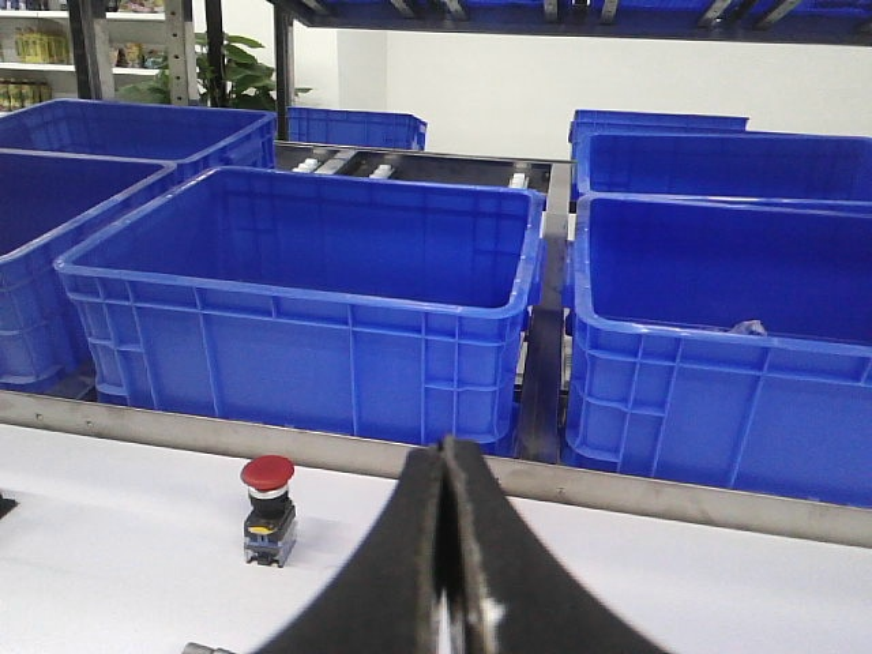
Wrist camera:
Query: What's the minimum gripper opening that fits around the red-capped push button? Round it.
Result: 4 centimetres.
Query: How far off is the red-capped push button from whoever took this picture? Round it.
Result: 49 centimetres.
